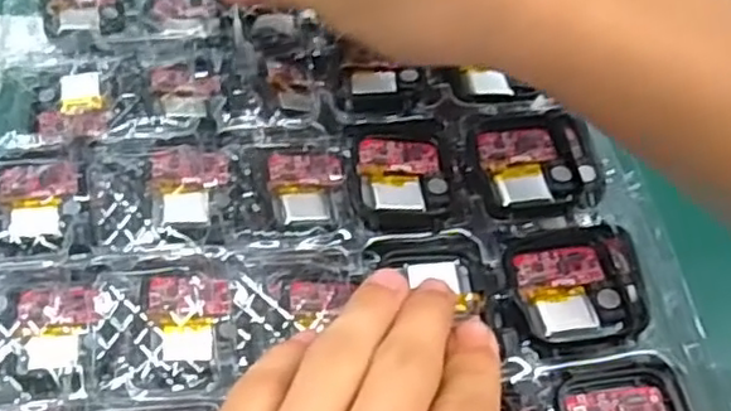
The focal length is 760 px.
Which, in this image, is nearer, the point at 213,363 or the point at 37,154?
the point at 213,363

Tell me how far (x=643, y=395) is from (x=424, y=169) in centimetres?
10.9

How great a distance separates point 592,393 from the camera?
0.26 metres

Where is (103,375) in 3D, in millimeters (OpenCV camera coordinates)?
(-89, 57, 243)

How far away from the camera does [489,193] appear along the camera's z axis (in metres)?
0.30

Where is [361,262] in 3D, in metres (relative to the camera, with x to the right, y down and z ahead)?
(-0.002, 0.021, 0.276)

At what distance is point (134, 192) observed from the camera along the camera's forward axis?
0.940 ft

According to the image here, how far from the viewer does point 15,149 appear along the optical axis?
0.29 metres

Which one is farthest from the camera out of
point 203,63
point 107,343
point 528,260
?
point 203,63

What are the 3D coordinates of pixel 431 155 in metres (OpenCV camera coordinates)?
(0.024, -0.018, 0.302)

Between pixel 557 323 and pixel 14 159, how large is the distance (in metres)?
0.21

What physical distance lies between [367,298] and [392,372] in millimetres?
36

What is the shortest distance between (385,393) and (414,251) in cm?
7.8

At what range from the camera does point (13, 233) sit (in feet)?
0.88

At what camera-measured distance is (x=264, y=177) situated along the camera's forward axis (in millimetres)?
301

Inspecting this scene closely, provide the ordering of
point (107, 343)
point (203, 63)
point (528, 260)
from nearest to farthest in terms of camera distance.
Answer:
point (107, 343), point (528, 260), point (203, 63)

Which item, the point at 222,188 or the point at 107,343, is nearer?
the point at 107,343

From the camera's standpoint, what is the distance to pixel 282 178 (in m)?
0.30

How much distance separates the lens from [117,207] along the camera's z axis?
0.28 metres

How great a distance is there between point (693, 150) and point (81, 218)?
8.05 inches

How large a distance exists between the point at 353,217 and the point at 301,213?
0.02 m

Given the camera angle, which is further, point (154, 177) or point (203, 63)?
point (203, 63)

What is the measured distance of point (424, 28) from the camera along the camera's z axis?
0.26 m
